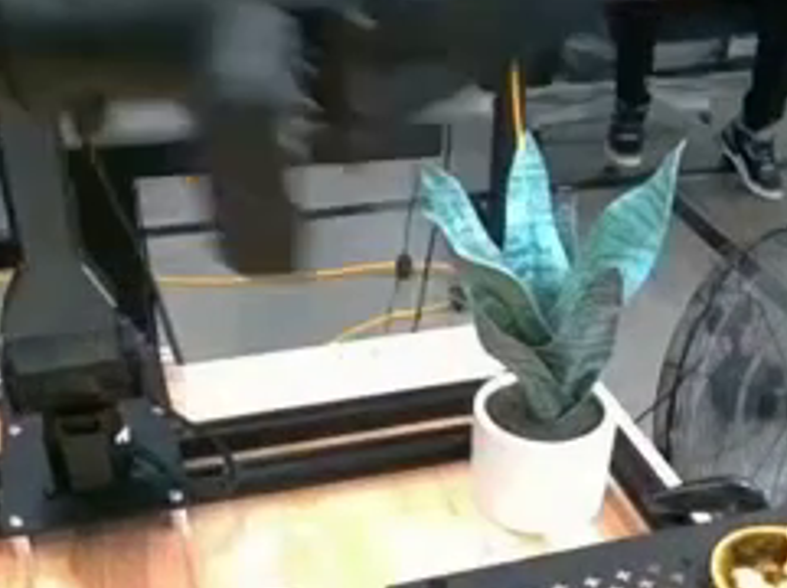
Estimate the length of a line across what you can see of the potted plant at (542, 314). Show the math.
Actual size ≈ 22.7 cm
Opposite edges: (529, 531), (551, 189)
Apparent size = sqrt((551 - 529)^2 + (531 - 189)^2) = 343 px
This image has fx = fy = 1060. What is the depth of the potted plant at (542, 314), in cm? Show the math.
Distance from the camera = focal length * actual size / apparent size = 1060 * 22.7 / 343 = 70.2 cm
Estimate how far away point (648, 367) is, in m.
2.470
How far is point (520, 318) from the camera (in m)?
0.649
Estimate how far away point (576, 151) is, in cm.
340.2
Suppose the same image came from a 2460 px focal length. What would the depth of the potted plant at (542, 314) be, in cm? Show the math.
Distance from the camera = focal length * actual size / apparent size = 2460 * 22.7 / 343 = 162.8 cm
